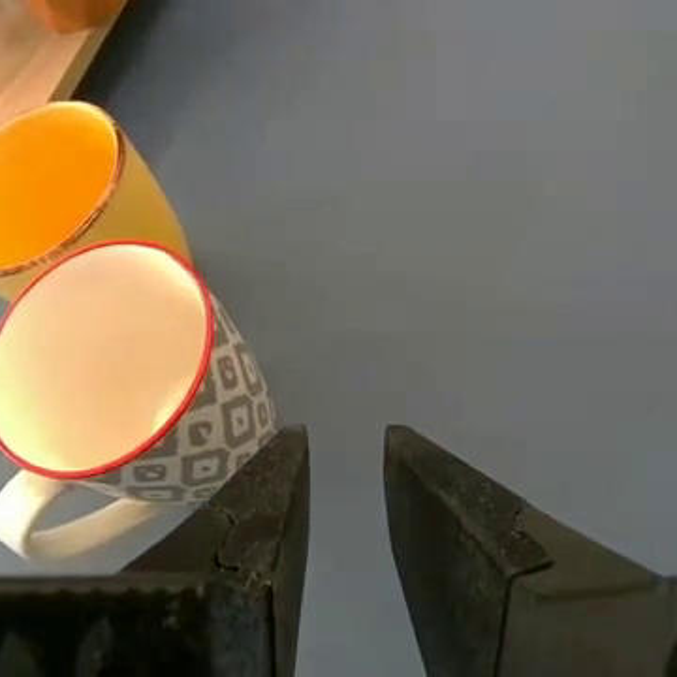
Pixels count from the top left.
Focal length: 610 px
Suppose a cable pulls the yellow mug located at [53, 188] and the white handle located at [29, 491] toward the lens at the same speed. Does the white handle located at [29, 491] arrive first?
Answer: yes
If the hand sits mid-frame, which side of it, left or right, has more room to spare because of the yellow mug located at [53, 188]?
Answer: right
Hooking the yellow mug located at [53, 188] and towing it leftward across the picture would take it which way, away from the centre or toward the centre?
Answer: away from the centre
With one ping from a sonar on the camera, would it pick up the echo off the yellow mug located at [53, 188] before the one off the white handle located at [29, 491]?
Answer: no
